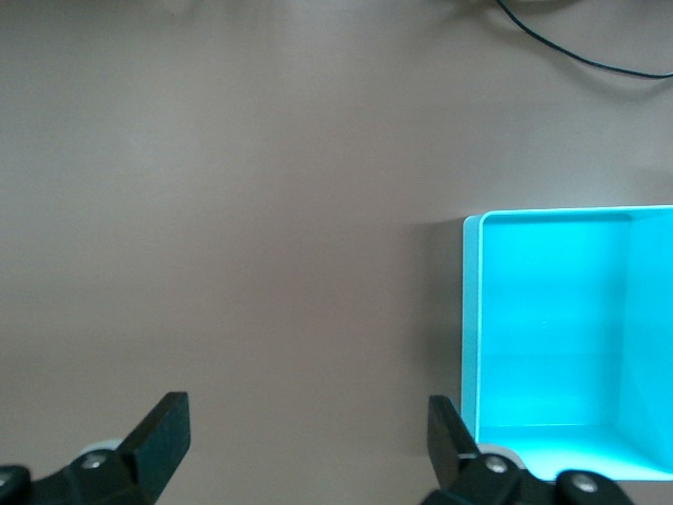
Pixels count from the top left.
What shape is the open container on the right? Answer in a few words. Rectangular with rounded corners
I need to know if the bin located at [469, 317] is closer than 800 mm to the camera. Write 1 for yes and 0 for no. 1
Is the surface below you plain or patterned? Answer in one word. Plain
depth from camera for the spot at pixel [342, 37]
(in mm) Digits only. 515
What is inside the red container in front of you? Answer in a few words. It's blue, and looks empty.
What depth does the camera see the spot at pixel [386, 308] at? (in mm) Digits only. 558
